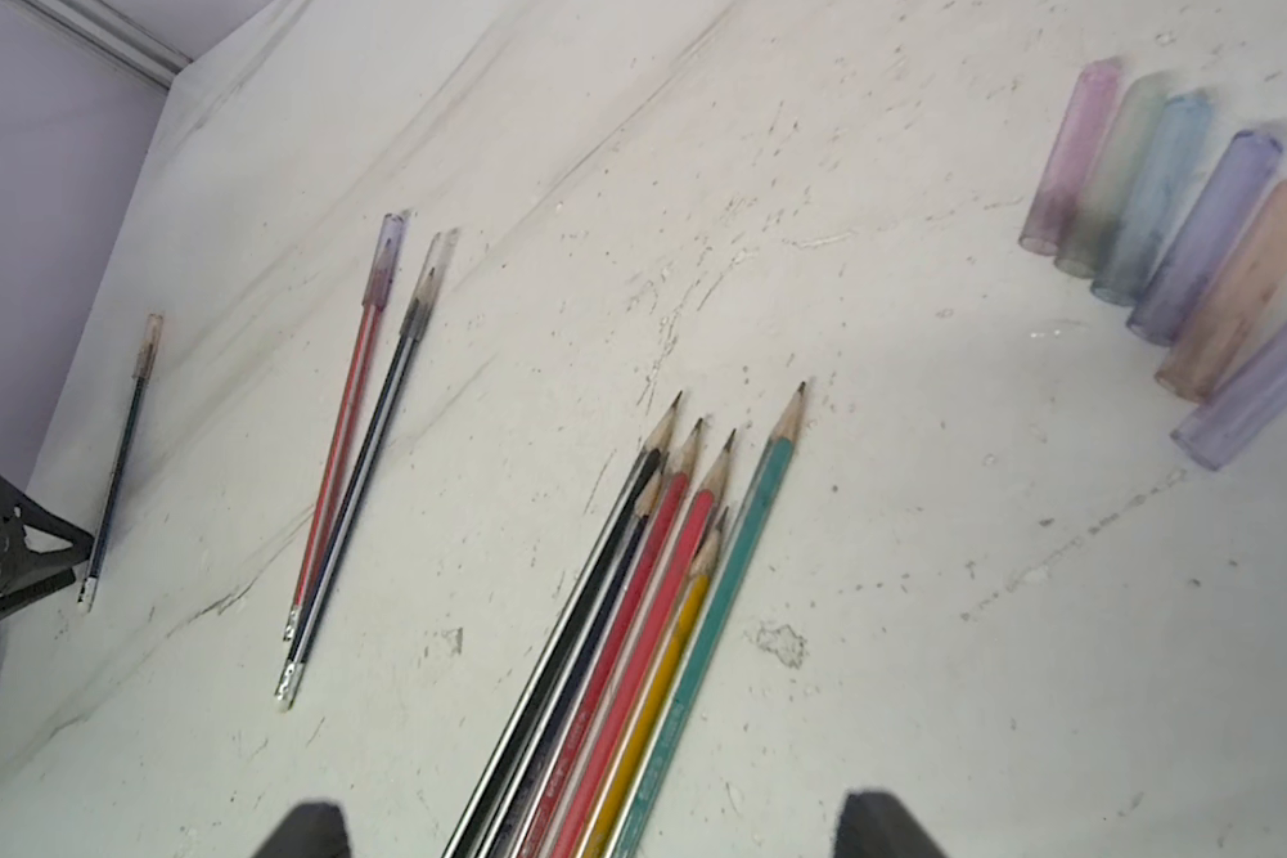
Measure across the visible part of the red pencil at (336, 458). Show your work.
Physical size ≈ 18.5 cm
Edge pixels: (297, 624), (395, 214)
Apparent size = sqrt((395 - 297)^2 + (624 - 214)^2) = 422 px
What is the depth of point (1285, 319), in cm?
17.9
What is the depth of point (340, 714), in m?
0.336
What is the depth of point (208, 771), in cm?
38.1
